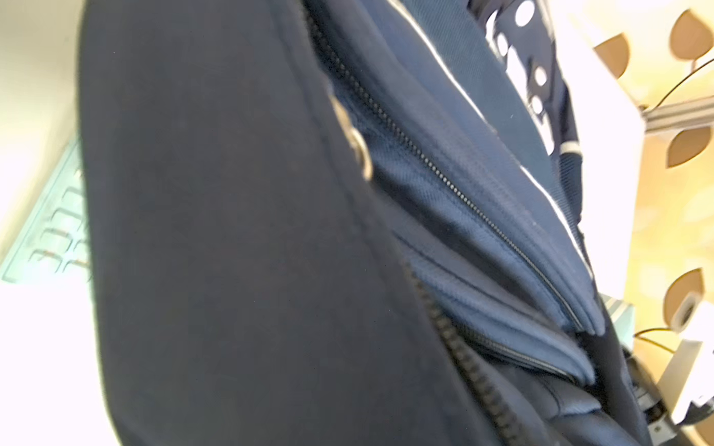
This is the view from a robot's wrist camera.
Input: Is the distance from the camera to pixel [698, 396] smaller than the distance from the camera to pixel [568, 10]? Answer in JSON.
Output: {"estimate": true}
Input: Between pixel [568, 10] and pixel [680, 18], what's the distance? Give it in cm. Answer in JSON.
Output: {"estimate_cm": 15.3}
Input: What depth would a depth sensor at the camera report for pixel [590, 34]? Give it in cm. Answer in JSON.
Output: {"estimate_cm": 51.2}
